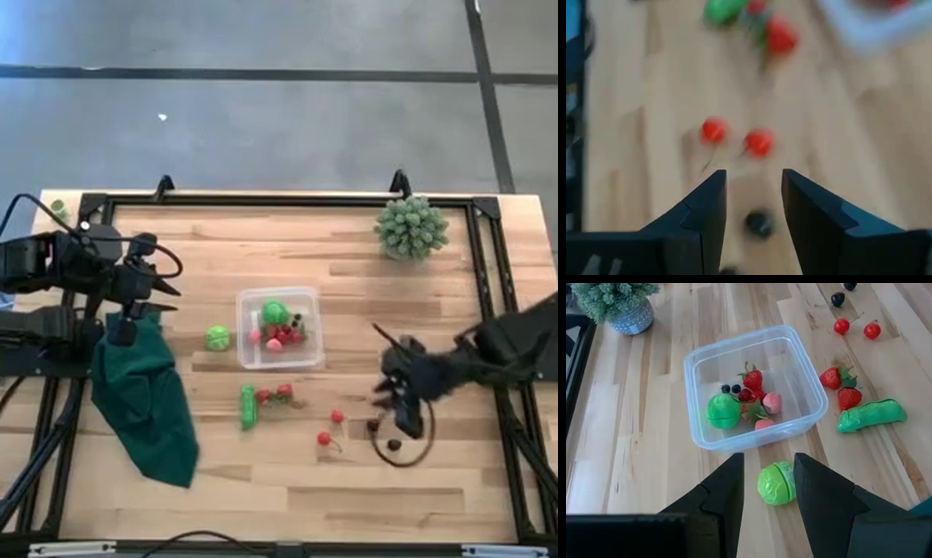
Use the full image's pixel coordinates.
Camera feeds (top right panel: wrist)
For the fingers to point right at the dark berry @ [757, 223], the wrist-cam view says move down.
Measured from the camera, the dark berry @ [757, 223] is 8 in away.
